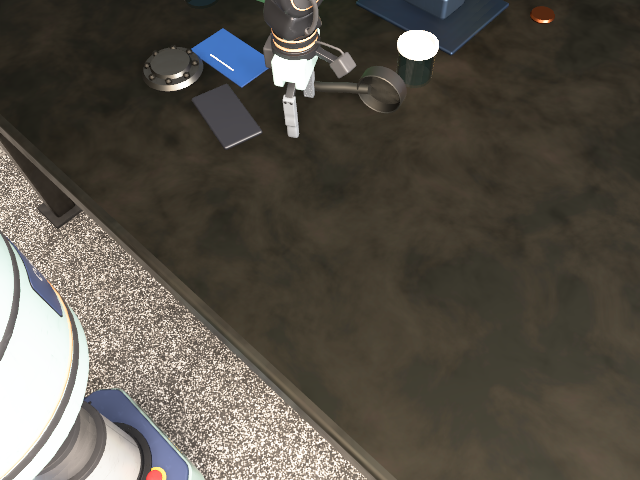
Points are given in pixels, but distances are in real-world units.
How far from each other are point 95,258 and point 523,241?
140.9 cm

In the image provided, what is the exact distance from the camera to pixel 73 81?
0.990 metres

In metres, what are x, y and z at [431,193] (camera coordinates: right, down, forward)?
(0.163, -0.068, 0.838)

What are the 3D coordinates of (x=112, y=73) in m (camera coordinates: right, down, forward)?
(-0.361, -0.290, 0.997)

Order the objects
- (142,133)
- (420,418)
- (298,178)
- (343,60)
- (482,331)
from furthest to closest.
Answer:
1. (142,133)
2. (298,178)
3. (343,60)
4. (482,331)
5. (420,418)

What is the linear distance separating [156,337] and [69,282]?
0.349 m

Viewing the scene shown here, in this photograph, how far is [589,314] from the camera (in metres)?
0.729

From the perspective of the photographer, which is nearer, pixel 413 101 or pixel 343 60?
pixel 343 60

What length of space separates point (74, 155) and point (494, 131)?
2.164 feet

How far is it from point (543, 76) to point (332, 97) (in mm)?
354

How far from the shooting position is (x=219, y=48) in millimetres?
1018

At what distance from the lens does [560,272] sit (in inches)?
30.00

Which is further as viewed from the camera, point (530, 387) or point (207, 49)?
point (207, 49)

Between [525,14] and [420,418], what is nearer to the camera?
[420,418]

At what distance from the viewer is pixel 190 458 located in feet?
4.819

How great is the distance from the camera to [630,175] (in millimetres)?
843

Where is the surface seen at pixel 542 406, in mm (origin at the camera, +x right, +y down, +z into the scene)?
(260, 195, 670)

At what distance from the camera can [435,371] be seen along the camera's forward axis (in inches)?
27.43

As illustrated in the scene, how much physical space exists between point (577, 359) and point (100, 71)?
878 mm

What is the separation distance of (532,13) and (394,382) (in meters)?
0.732

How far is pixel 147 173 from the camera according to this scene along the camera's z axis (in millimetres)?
876

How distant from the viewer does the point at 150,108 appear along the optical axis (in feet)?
3.114

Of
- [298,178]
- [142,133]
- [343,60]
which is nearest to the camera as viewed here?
[343,60]
